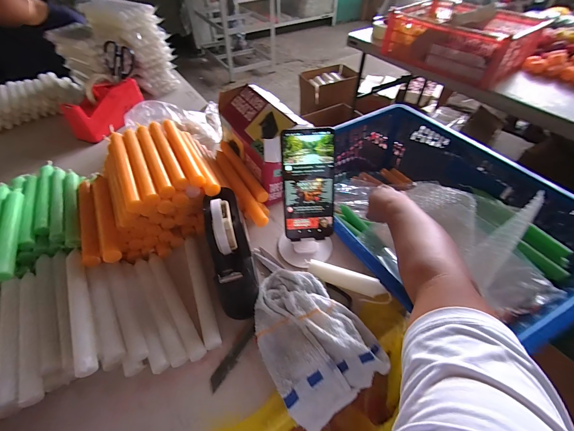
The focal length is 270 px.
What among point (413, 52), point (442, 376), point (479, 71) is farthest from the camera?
point (413, 52)

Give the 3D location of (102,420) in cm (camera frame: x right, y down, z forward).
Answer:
(-22.3, 24.7, 32.1)

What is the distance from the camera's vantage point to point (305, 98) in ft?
6.578

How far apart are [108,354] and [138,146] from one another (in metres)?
0.324

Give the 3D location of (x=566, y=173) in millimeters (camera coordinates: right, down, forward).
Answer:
(1040, -155, 986)

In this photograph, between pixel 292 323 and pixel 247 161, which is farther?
pixel 247 161

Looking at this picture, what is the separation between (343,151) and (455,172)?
294 millimetres

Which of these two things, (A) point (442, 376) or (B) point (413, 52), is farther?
(B) point (413, 52)

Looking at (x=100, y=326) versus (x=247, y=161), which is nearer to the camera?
(x=100, y=326)

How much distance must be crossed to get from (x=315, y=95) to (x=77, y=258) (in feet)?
6.040

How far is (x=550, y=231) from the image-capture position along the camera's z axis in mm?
537

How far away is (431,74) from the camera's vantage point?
1.098 metres

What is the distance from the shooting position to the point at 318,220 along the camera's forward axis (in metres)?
0.402

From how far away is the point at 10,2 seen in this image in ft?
2.984

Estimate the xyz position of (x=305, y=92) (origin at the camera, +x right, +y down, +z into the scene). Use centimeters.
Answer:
(14.0, -92.7, 200.5)

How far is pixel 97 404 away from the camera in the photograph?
0.329 m

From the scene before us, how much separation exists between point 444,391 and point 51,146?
105.9cm

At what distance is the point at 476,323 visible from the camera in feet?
0.778

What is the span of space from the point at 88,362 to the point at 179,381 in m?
0.108

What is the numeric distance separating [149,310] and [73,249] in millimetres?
169

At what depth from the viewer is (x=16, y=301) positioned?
0.385 m

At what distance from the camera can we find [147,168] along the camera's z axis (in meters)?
0.424

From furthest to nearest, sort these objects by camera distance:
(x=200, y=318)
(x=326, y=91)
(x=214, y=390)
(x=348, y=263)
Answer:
(x=326, y=91) → (x=348, y=263) → (x=200, y=318) → (x=214, y=390)
